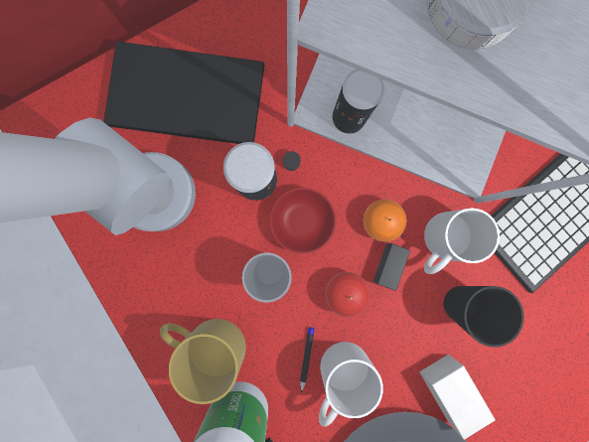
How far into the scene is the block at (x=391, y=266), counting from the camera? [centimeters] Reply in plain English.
62.5 centimeters or so.

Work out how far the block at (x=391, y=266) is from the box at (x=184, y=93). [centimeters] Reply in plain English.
Around 40.9 centimeters.

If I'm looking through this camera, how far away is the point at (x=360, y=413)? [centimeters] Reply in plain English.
About 56.3 centimeters from the camera.

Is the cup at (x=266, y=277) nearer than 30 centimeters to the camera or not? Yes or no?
No.

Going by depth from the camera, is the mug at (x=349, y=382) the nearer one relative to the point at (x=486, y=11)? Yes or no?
No.

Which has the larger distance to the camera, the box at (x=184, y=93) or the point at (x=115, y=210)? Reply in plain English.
The box at (x=184, y=93) is more distant.

